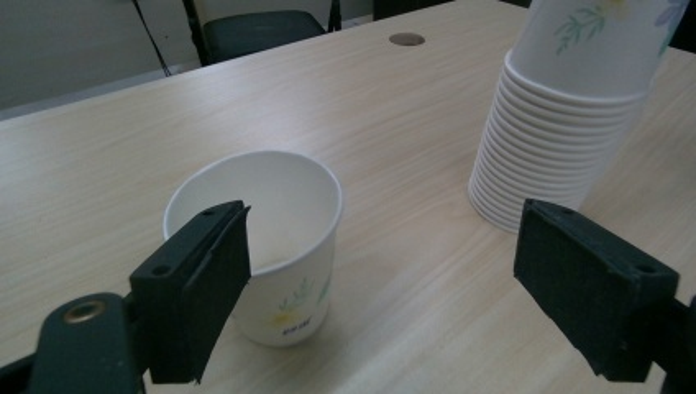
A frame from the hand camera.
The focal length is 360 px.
<question>the point at <485, 253> vs the point at <135, 50>, which is further away</question>
<answer>the point at <135, 50></answer>
<question>camera to the point at <539, 207> distance pls</question>
<answer>approximately 8.9 cm</answer>
<question>Let me check the distance from the point at <496, 243> to the point at <539, 207>.</question>
<answer>approximately 15.5 cm</answer>
<question>Tell me how far into the scene the point at <399, 368> sits, measured from the camera.</question>
<answer>approximately 17.8 cm</answer>
<question>How far does the point at <266, 307> sit from the point at <399, 368>?</question>
<answer>approximately 7.7 cm</answer>
